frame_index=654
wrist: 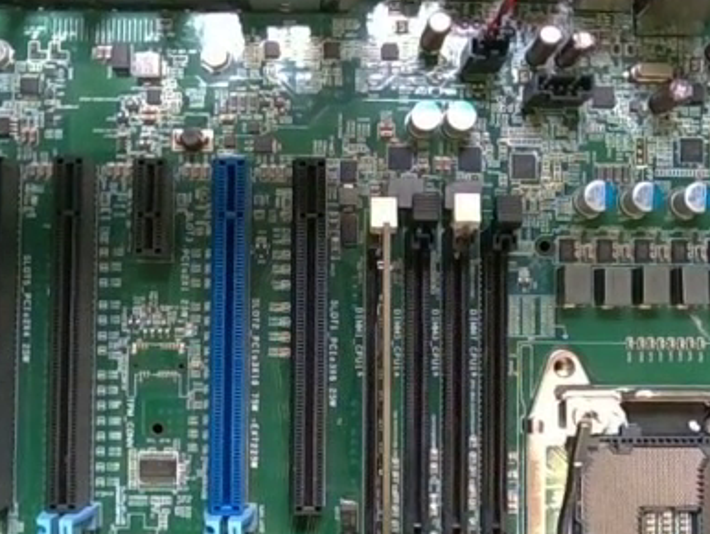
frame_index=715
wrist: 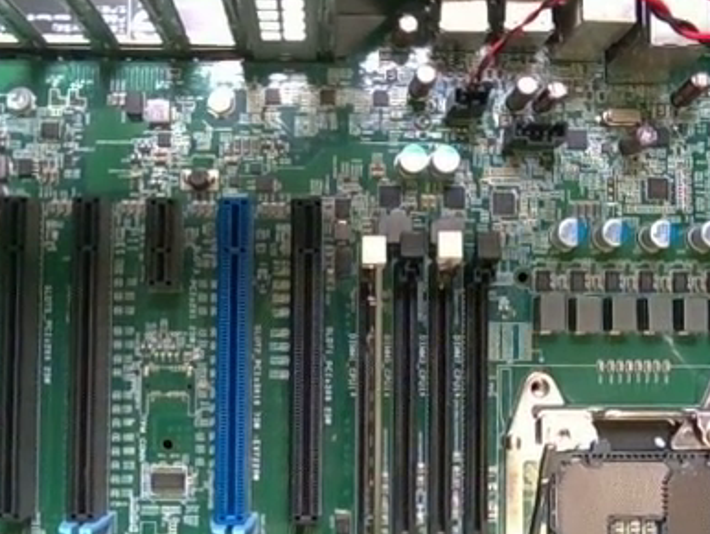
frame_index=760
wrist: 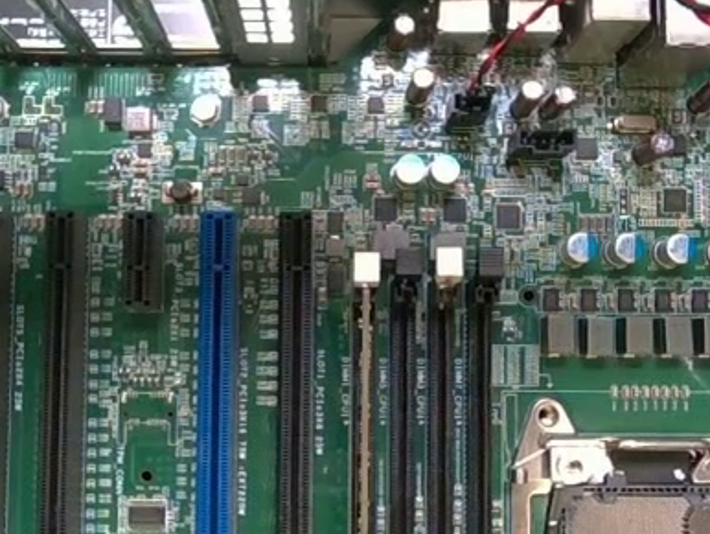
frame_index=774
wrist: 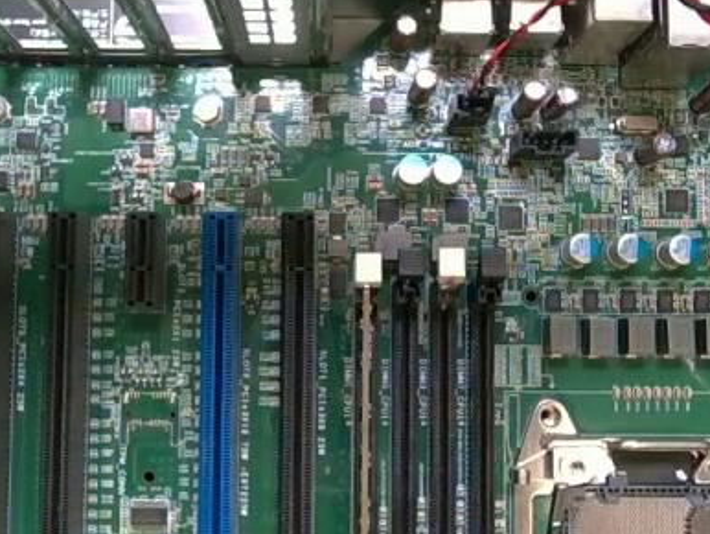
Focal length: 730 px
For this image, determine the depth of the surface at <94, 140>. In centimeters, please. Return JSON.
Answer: {"estimate_cm": 19.9}
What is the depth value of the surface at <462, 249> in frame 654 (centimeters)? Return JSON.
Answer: {"estimate_cm": 19.0}
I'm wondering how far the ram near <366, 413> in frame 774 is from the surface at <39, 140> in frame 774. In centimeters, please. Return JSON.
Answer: {"estimate_cm": 11.6}
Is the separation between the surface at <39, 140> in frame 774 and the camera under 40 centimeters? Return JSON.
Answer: {"estimate": true}
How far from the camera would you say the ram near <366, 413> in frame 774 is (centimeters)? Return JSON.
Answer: {"estimate_cm": 18.8}
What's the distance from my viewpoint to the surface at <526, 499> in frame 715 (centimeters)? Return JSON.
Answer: {"estimate_cm": 20.7}
